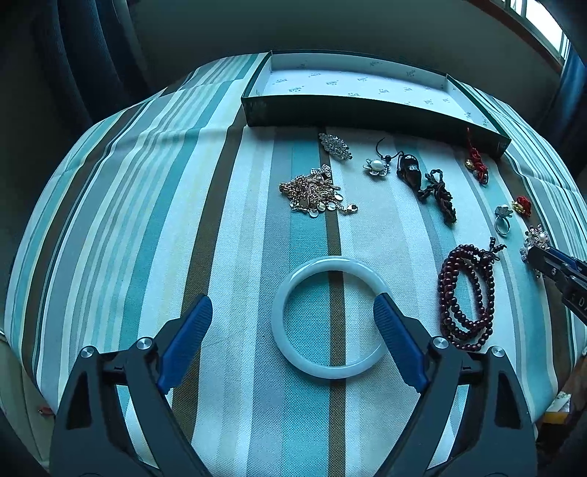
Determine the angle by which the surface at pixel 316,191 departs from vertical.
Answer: 80 degrees
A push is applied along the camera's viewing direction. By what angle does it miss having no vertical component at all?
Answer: 61 degrees
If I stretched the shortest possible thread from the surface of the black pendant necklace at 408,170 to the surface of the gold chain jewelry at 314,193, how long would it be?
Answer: 5.0 cm
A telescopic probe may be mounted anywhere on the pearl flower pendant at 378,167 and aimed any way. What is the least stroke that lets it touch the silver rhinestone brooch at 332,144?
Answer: 1.2 cm
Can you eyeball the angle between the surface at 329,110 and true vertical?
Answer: 3 degrees
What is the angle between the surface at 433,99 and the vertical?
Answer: 89 degrees
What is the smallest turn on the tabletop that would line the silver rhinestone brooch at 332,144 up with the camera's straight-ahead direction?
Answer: 25 degrees
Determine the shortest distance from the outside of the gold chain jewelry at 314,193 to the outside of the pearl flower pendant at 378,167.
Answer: 2.8 cm
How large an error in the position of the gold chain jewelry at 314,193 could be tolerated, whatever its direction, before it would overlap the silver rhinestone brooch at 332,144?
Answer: 1.7 cm
